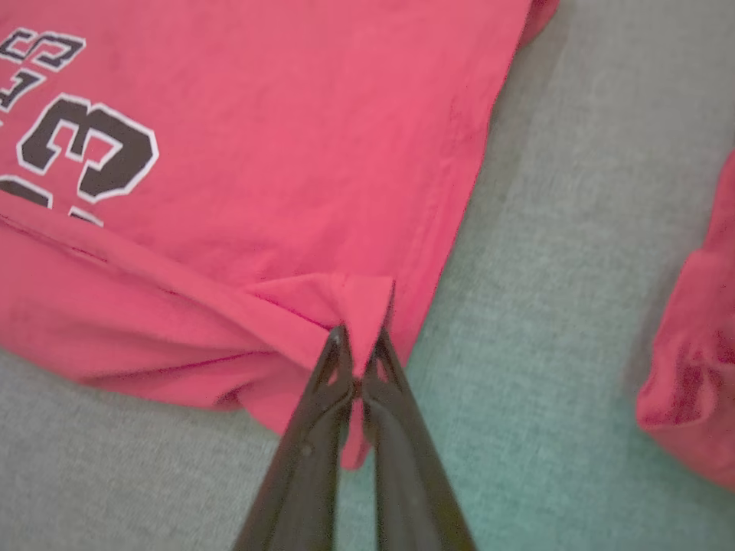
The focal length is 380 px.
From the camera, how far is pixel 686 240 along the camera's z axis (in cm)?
14.0

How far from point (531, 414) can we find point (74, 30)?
11.46 inches

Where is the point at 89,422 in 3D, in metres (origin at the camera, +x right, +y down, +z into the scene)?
(-0.113, 0.059, 0.142)

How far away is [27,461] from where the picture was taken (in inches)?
5.59

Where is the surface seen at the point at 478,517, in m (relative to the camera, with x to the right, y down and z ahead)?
(0.037, 0.081, 0.120)

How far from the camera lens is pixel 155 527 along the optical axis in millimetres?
130

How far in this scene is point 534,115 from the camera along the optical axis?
0.532ft

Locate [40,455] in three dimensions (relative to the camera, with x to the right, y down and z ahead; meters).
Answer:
(-0.136, 0.075, 0.142)

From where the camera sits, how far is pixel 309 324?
0.390ft

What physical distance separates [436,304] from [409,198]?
0.133 feet

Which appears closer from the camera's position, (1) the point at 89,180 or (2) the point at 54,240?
(2) the point at 54,240

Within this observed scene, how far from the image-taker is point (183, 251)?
148 millimetres

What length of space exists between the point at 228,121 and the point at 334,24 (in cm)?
6.9

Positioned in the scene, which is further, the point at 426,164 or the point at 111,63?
the point at 111,63

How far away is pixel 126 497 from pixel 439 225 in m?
0.16

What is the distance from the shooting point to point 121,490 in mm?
135

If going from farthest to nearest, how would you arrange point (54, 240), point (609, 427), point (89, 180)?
1. point (89, 180)
2. point (54, 240)
3. point (609, 427)

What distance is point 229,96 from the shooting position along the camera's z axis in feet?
0.57

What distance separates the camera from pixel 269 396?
0.13 metres

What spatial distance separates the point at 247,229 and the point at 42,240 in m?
0.09

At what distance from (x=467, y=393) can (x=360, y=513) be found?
0.182 ft

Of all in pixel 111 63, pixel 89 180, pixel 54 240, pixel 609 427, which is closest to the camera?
pixel 609 427

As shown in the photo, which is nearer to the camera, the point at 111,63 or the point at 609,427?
the point at 609,427
